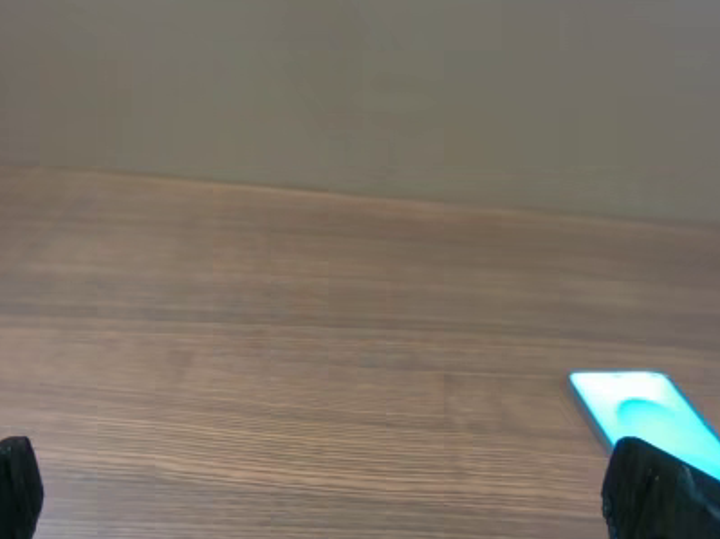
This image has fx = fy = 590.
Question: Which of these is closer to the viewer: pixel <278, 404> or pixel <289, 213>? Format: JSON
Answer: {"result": "pixel <278, 404>"}

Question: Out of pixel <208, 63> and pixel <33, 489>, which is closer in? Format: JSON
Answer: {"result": "pixel <33, 489>"}

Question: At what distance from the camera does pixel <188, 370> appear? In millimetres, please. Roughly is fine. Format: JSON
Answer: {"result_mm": 366}

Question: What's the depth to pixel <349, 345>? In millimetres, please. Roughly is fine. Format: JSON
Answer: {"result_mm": 407}

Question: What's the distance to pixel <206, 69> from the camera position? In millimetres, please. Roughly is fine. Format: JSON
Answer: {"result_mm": 568}

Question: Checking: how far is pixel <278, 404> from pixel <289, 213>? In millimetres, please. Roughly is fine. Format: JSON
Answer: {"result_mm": 266}

